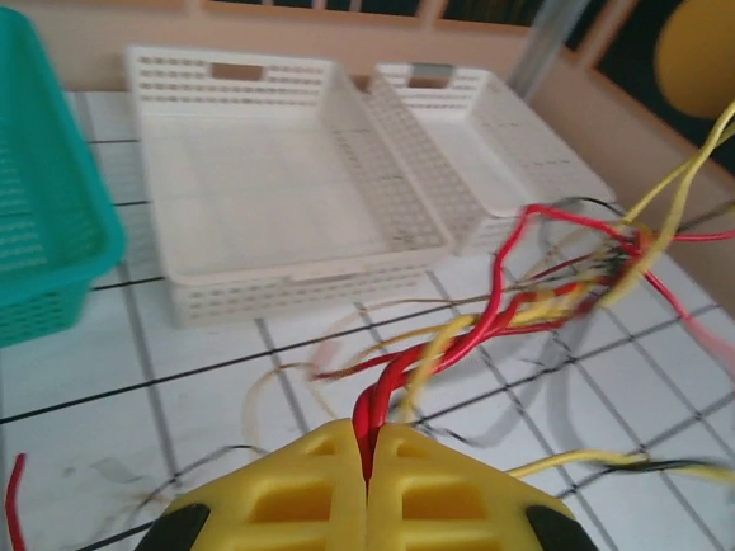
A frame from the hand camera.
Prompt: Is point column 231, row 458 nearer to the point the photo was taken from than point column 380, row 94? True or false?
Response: True.

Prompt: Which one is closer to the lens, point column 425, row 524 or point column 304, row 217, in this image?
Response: point column 425, row 524

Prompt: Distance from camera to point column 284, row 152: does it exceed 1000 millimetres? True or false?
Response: False.

